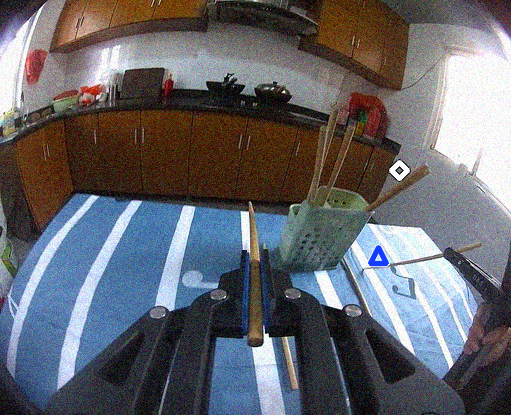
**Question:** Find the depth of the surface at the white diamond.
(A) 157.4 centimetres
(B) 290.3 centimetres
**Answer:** A

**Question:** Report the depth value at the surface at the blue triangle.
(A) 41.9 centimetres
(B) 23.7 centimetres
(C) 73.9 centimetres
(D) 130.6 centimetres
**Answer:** A

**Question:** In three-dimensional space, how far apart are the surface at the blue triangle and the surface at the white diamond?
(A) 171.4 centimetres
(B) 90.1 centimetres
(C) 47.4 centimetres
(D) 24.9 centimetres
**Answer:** A

